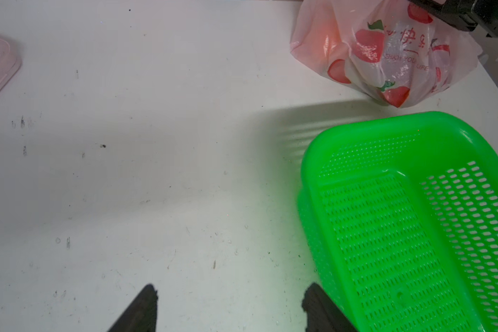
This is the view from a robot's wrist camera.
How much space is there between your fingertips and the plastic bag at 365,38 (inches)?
The fingertips are 15.6 in from the plastic bag at 365,38.
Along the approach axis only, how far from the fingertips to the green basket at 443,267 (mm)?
Around 166 mm to go.
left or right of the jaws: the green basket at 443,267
Easy: right.
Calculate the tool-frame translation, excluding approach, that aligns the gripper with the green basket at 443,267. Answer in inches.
The in-plane displacement from the gripper axis to the green basket at 443,267 amounts to 11.6 in to the right and 7.3 in down.
